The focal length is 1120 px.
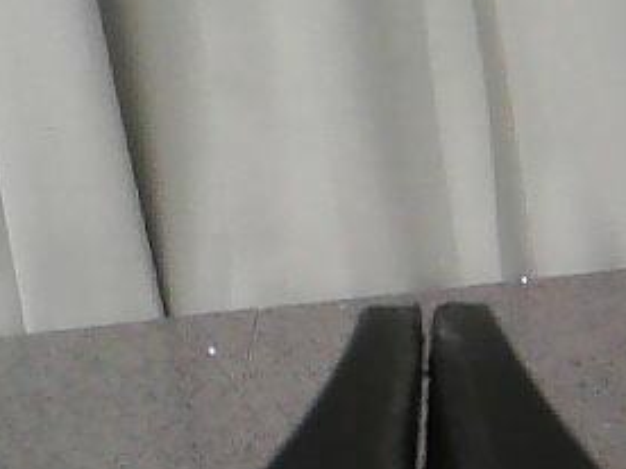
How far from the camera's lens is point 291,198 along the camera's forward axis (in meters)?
0.79

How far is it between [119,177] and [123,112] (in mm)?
44

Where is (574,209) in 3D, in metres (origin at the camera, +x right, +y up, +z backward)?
(0.183, 0.016, -0.781)

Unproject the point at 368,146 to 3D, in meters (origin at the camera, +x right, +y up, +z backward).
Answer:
(0.037, 0.059, -0.763)

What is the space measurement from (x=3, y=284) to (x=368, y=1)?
32.1 centimetres

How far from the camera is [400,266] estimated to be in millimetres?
795

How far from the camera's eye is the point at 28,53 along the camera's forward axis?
28.65 inches

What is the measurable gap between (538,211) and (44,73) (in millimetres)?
343

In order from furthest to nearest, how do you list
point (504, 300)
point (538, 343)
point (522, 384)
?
point (504, 300) → point (538, 343) → point (522, 384)

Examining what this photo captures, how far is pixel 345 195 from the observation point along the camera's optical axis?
77.9cm

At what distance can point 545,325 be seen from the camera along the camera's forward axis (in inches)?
28.70

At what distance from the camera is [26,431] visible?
0.71 metres

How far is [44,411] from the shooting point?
72.8 cm

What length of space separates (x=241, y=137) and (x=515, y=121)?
0.19 m

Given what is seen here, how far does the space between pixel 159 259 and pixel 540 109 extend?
0.929 ft

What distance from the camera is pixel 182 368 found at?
2.456 ft

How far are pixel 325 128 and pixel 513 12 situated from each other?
0.487 feet

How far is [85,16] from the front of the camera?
0.71 meters

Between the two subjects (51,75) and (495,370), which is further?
(51,75)

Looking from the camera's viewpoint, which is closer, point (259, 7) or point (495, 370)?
point (495, 370)

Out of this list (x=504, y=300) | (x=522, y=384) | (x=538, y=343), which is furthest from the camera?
(x=504, y=300)

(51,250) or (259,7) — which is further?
(51,250)

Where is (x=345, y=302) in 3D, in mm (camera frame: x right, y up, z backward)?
(23, -47, -795)
